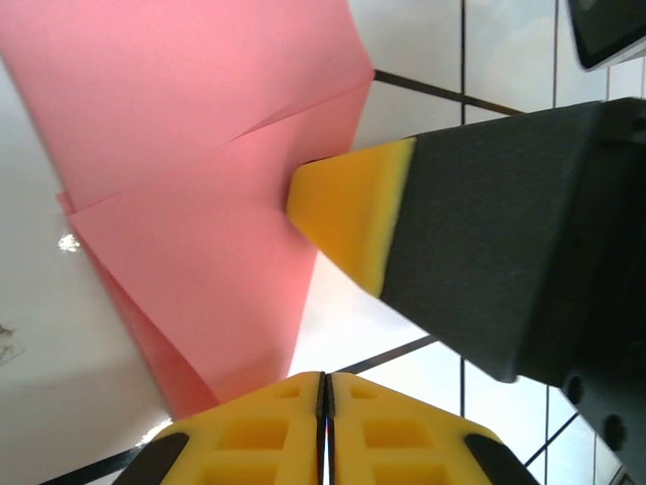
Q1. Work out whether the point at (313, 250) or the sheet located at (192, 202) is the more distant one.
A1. point at (313, 250)

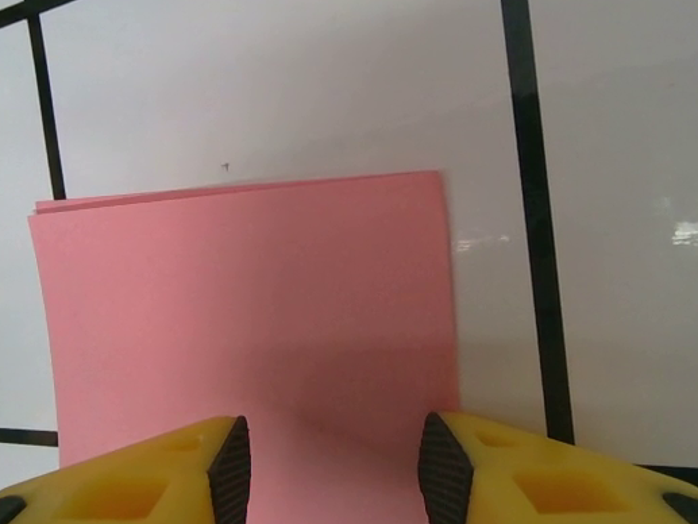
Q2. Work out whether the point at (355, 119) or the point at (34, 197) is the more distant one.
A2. point at (34, 197)

